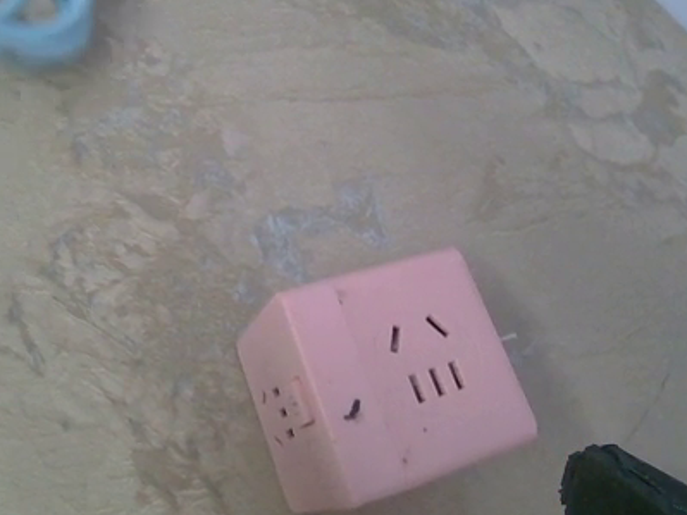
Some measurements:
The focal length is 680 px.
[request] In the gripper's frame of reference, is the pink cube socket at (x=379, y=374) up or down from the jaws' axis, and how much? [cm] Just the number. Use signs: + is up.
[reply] -3.6
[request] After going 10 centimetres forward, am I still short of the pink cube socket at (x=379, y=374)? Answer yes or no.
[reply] No.
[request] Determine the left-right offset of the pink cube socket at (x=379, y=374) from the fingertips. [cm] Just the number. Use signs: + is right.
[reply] 3.3
